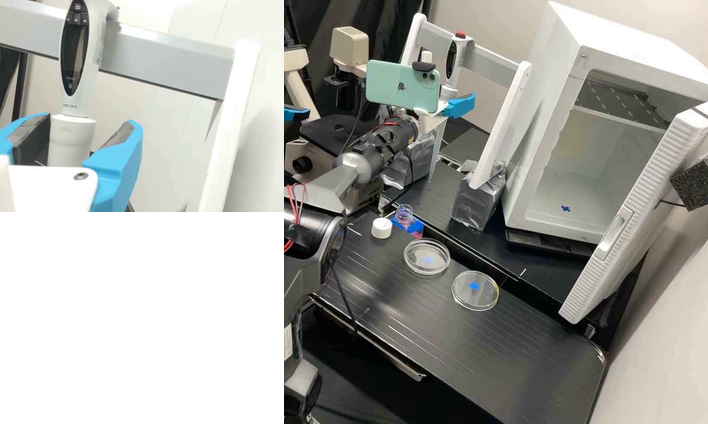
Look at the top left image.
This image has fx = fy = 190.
Query: Camera-to-spot at pixel (57, 12) range in cm? Return JSON.
Result: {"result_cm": 19.9}
Query: Tell me whether the spot at pixel (251, 185) is closer to the camera than the grey crossbar at pixel (168, 59). Return JSON.
Result: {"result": false}
Query: Less than 10cm from the camera: is that where the spot at pixel (186, 59) is? Return JSON.
Result: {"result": false}
Query: Do you think the spot at pixel (221, 55) or the spot at pixel (23, 74) is closer to the camera? Return JSON.
Result: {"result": "spot at pixel (221, 55)"}
Query: How far away from the viewer does the spot at pixel (145, 181) sit in cm? Return JSON.
Result: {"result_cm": 41.6}
Query: What's the 3D distance the grey crossbar at pixel (168, 59) to the spot at pixel (251, 185) in cm? Return JSON.
Result: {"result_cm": 17.3}
Query: Need depth of the spot at pixel (129, 42) from the camera. (Unit: cm) Return JSON.
Result: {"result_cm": 18.8}
